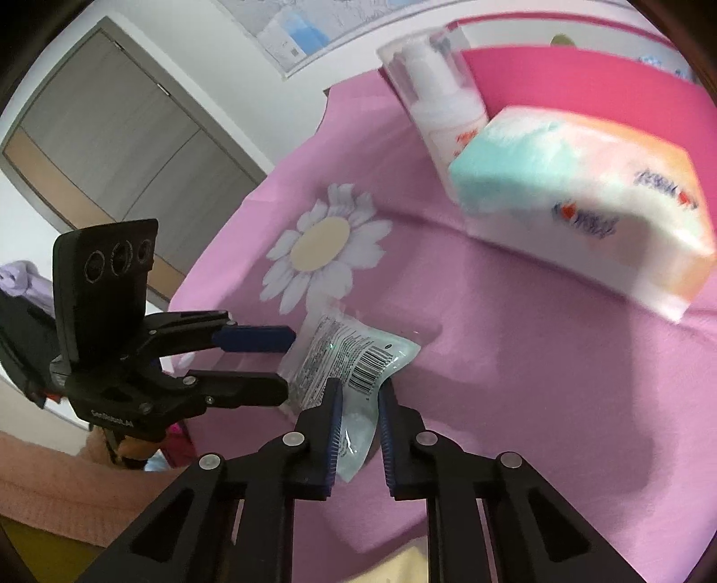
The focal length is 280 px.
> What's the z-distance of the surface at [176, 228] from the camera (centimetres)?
Roughly 106.9 centimetres
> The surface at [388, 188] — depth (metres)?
Roughly 0.203 metres
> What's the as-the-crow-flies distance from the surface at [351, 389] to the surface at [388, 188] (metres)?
Roughly 0.159 metres
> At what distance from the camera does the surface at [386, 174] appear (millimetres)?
Roughly 222 millimetres
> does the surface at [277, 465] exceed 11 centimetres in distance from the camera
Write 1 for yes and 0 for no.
0
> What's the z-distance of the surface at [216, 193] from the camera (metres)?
Roughly 1.135 metres
